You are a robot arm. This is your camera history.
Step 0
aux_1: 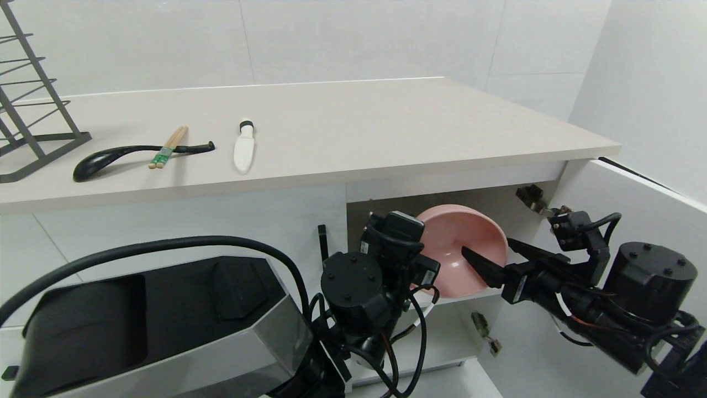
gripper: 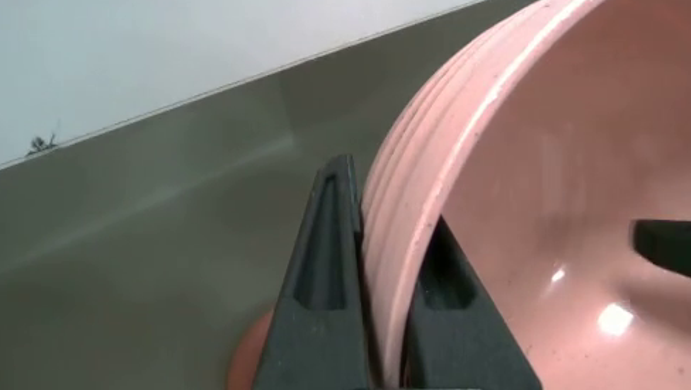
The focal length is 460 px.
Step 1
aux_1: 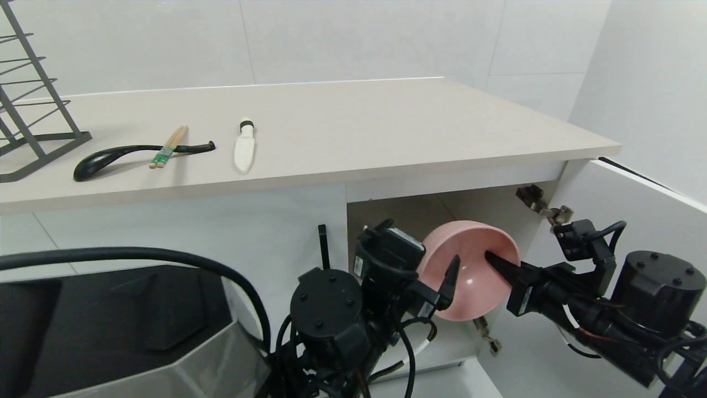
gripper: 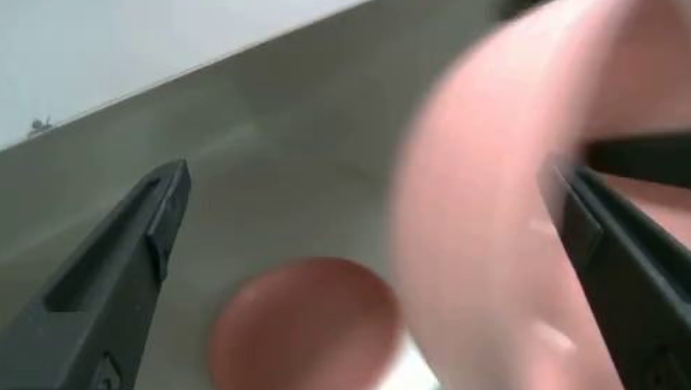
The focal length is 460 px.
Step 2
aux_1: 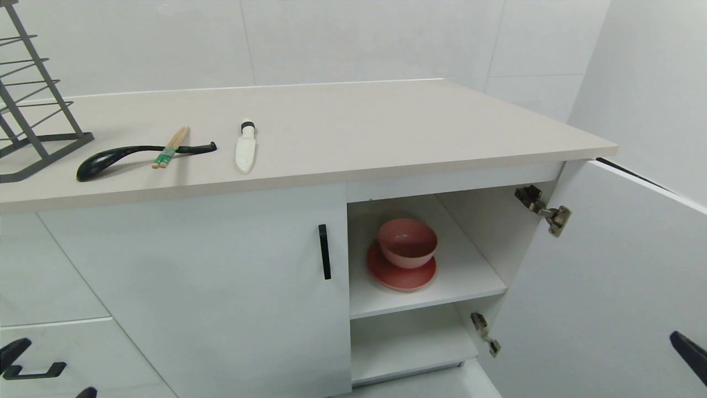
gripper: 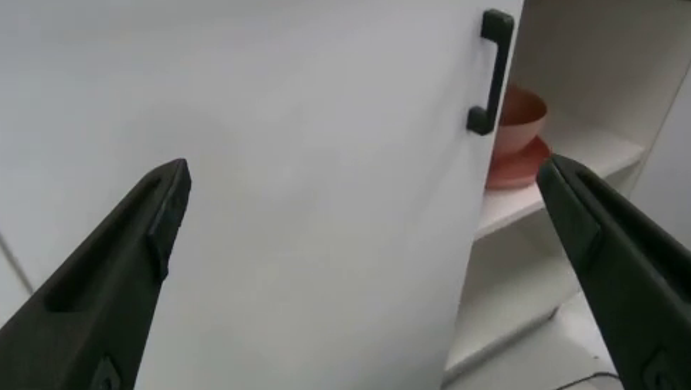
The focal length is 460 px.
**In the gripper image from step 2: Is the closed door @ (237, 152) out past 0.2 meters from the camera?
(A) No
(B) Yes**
(B) Yes

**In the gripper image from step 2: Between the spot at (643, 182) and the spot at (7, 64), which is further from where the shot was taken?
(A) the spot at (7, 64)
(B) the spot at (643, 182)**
(B) the spot at (643, 182)

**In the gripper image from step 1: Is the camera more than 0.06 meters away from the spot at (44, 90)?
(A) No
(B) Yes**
(B) Yes

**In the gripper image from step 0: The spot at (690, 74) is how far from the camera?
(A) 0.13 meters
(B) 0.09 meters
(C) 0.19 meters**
(A) 0.13 meters

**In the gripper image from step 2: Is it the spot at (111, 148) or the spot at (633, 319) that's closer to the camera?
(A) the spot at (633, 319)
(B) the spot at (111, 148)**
(A) the spot at (633, 319)

